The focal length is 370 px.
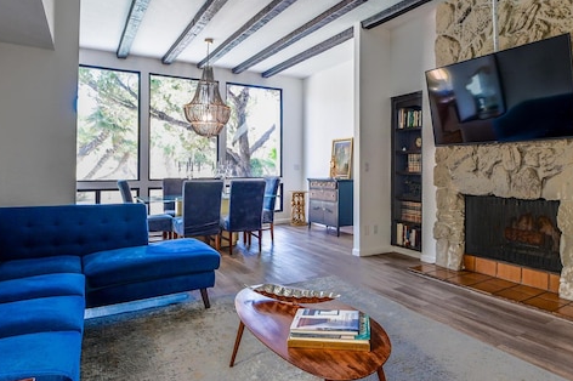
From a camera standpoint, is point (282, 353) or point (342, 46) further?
point (342, 46)

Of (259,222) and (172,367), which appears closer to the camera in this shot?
(172,367)

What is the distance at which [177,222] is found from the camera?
16.3 feet

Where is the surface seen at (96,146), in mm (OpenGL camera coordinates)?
(-3116, 744, -6376)

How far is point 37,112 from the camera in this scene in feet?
11.3

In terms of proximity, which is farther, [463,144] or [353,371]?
[463,144]

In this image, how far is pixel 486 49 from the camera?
3661 mm

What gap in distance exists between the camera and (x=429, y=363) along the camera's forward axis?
7.38 ft

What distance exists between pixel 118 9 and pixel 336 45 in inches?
120

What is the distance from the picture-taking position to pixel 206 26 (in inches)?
198

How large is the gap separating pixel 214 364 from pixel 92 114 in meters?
5.34

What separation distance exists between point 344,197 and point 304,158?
199 cm

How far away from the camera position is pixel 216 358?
2.42 m

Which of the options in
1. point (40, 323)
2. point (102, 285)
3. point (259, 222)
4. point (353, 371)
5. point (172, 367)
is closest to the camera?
point (353, 371)

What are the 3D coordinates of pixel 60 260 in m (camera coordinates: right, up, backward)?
(-1.68, -0.52, -2.94)

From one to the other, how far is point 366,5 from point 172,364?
4074 millimetres

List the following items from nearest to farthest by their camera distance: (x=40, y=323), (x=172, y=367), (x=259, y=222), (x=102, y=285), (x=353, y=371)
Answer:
(x=353, y=371) < (x=40, y=323) < (x=172, y=367) < (x=102, y=285) < (x=259, y=222)

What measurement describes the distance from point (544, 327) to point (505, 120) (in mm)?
1854

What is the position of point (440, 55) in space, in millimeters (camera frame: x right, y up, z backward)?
(1788, 1574, -4155)

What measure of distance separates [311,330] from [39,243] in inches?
97.9

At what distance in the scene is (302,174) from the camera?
8.15 meters

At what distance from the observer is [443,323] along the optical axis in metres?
2.81

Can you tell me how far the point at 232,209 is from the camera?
201 inches
